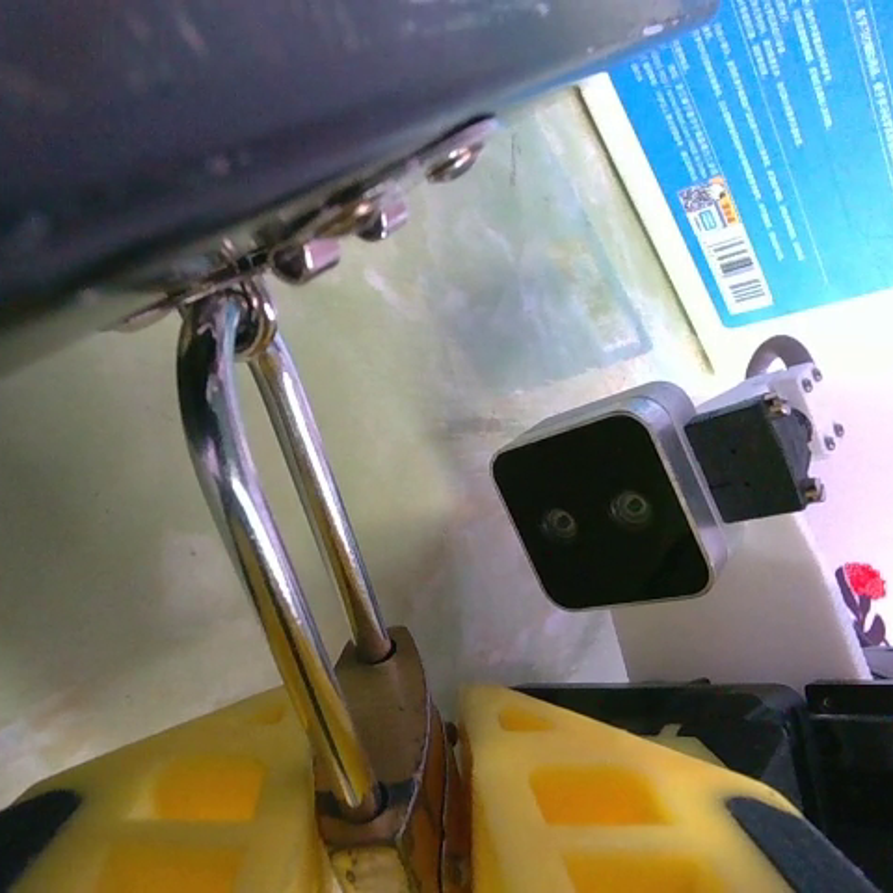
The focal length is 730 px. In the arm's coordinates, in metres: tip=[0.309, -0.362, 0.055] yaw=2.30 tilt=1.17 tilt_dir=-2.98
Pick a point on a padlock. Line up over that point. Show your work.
Padlock: at (393, 722)
Spot straight below the gripper: (203, 682)
Error right in the image ≈ -0.015 m, after correcting for the viewing angle (in raw pixels, the point is right of the landing spot)
Error up in the image ≈ -0.007 m
Image right, in the arm's axes = (cos(yaw), sin(yaw)) = (cos(2.30), sin(2.30)) = (-0.666, 0.746)
Image up, in the arm's axes = (-sin(yaw), cos(yaw)) = (-0.746, -0.666)
Move = error right * image right + error up * image up = -0.015 * (-0.666, 0.746) + (-0.007) * (-0.746, -0.666) = (0.015, -0.007) m
Target = tip + move = (0.309, -0.362) + (0.015, -0.007) = (0.324, -0.369) m
Distance to move = sqrt(0.015^2 + (-0.007)^2) = 0.017 m
Lined up to begin with (within 0.02 m)? 0.017 < 0.02, so yes
